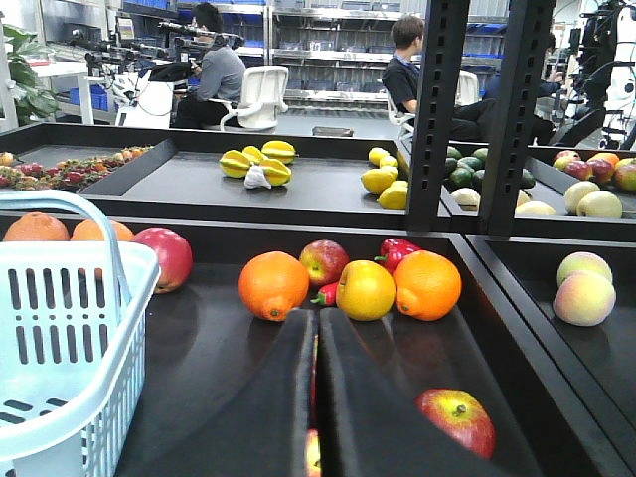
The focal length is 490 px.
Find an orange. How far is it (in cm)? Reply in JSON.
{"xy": [272, 280], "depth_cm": 65.5}
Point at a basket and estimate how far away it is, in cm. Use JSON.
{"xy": [72, 325], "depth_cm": 53.8}
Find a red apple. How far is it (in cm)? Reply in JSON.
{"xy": [451, 409], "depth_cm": 42.1}
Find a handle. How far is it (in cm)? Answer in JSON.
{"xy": [27, 199], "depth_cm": 35.6}
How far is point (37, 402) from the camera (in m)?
0.513
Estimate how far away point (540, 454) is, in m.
0.463
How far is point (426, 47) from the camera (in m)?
0.756
